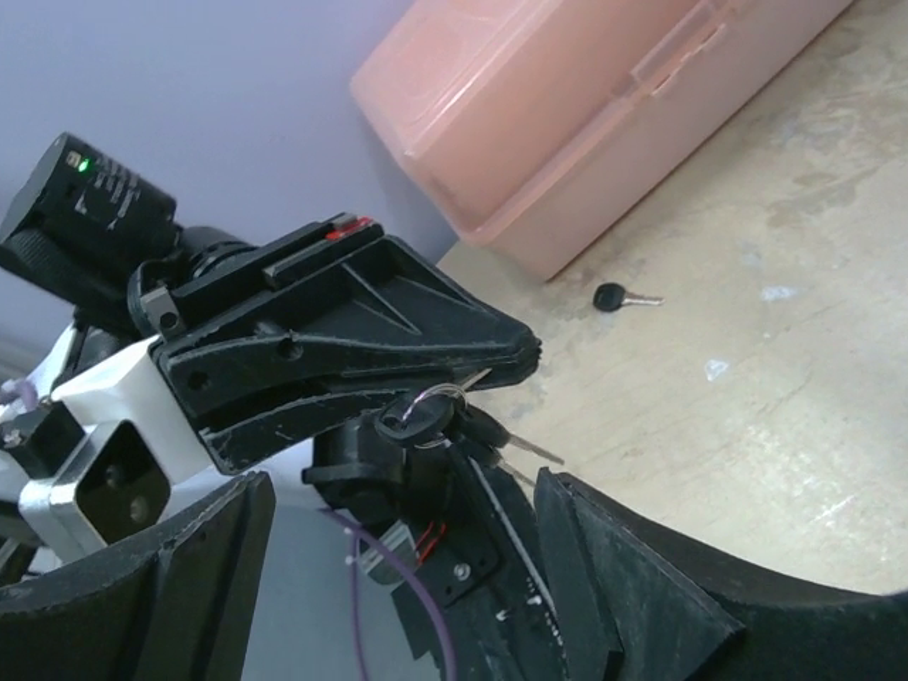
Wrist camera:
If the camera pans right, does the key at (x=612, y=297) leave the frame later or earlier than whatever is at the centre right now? later
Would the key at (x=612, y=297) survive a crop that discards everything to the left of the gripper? yes
